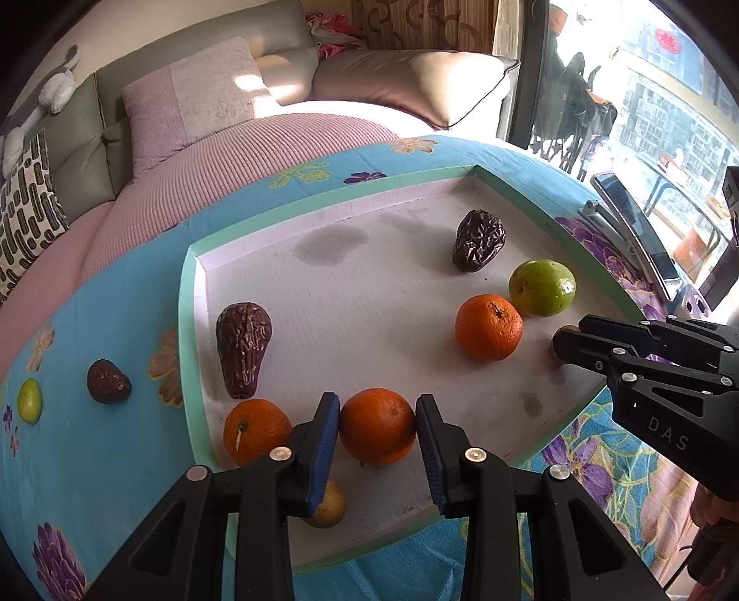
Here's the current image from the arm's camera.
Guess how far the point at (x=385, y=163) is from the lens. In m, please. roughly 0.312 m
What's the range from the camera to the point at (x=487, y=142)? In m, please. roughly 0.373 m
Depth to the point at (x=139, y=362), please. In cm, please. roughly 16.7 cm
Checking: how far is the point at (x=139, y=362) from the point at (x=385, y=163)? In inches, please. roughly 13.4 in
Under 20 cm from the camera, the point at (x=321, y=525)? yes
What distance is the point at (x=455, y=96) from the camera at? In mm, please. roughly 415 mm
